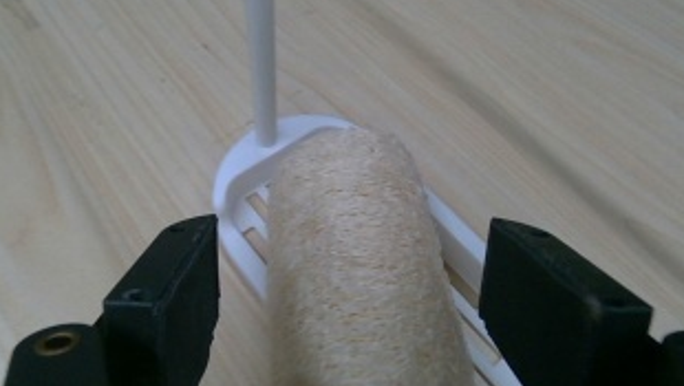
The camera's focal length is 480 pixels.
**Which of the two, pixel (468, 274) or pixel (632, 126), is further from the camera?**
Pixel (632, 126), by depth.

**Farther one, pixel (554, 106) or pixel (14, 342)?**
Pixel (554, 106), I'd say.

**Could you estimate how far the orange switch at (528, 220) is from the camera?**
I don't see the orange switch anywhere in the frame.

